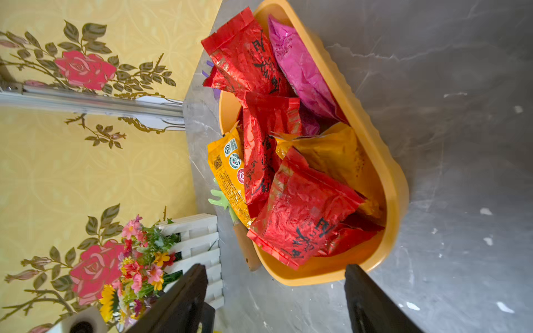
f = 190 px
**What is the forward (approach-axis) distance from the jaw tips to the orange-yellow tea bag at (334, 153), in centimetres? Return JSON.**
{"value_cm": 4.3}

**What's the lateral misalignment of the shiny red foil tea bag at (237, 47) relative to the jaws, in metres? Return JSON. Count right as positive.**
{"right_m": -0.033}

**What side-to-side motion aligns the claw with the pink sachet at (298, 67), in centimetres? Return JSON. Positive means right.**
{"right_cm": 2.3}

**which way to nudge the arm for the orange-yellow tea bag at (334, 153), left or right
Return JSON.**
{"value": "right"}

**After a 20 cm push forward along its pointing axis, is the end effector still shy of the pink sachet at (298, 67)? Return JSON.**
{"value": false}

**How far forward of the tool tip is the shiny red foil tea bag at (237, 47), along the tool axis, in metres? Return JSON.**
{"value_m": 0.139}

